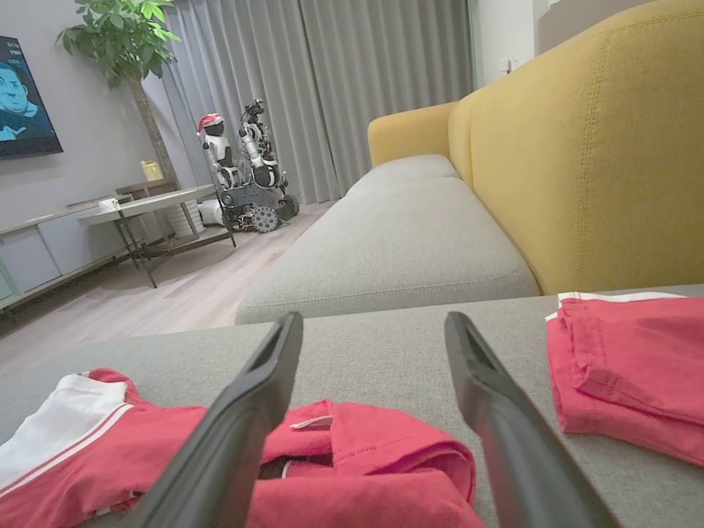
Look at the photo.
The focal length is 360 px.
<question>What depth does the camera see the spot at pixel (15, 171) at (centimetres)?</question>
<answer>It's 224.7 cm away.</answer>
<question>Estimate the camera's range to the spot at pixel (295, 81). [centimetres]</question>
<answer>The depth is 355.2 cm.</answer>
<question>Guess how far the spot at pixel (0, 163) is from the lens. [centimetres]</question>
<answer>Close to 217.7 cm.</answer>
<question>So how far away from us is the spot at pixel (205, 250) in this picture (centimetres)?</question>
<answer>Around 274.3 cm.</answer>
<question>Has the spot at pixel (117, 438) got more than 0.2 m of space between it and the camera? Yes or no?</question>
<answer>yes</answer>
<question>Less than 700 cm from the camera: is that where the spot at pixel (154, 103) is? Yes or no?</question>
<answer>yes</answer>
